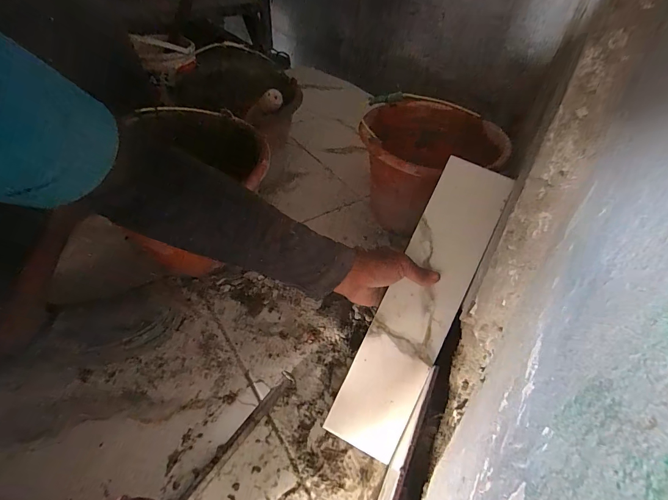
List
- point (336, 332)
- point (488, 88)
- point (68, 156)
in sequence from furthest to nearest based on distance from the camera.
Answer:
point (488, 88) → point (336, 332) → point (68, 156)

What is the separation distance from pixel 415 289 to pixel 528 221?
16.6cm

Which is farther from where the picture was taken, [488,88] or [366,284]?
[488,88]

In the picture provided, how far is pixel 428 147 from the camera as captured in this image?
781 millimetres

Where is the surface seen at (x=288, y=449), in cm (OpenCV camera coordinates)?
(-5.7, 25.1, 44.2)

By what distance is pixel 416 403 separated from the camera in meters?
0.429

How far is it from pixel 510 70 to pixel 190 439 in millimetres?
1505

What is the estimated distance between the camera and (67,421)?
447mm

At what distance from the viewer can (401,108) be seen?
73.7cm

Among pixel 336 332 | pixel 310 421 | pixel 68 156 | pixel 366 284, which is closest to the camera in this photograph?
pixel 68 156

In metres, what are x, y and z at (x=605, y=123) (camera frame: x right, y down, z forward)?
(0.243, -0.113, 0.313)

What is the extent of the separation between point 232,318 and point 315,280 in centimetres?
22.8

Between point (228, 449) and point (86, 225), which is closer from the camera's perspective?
point (228, 449)

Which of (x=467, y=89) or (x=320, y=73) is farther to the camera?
(x=467, y=89)

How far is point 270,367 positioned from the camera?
1.689ft

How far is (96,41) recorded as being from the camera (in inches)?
28.20

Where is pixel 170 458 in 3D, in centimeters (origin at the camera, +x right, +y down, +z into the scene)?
(-20.0, 25.5, 42.8)

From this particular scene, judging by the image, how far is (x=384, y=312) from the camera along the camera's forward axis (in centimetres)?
45.5

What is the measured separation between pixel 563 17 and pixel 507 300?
1.137 metres

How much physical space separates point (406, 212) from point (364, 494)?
439 mm

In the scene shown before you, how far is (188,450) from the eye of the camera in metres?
0.435

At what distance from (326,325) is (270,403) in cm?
14.3

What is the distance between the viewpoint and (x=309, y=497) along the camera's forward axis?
16.06 inches
